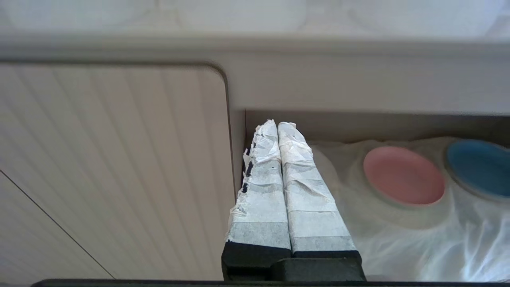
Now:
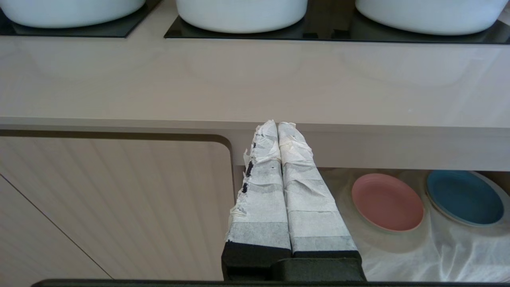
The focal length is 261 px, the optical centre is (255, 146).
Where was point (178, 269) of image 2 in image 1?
[169, 250]
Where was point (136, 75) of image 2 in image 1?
out of view
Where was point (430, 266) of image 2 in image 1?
[453, 245]
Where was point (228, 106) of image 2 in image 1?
[225, 23]
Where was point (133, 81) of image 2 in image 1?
[110, 5]
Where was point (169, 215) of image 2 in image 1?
[156, 178]
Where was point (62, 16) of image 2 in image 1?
out of view
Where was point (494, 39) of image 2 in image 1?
out of view
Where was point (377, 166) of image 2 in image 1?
[407, 107]
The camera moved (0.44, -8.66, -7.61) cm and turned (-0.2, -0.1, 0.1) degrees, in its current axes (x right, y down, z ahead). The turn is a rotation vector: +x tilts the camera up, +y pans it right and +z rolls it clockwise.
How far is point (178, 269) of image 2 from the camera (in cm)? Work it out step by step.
Same point in image 1: (169, 250)
Lens distortion: small
Without the rotation = (169, 250) rotated by (0.2, 0.1, -0.1) degrees = (170, 249)
Shift in y = 249 - 269 = -20 px
Pixels from centre = 249 - 146 = 103 px
Depth = (focal length · move down - pixels from centre · move ahead) / shift = (261 · (-8.66) - 103 · (-7.61)) / (-20) = (-2260.26 - (-783.83)) / (-20) = -1476.43 / (-20) = 73.8 cm
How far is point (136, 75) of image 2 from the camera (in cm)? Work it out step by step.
Same point in image 1: out of view, so can't triangulate
Estimated depth ≈ 43.9 cm
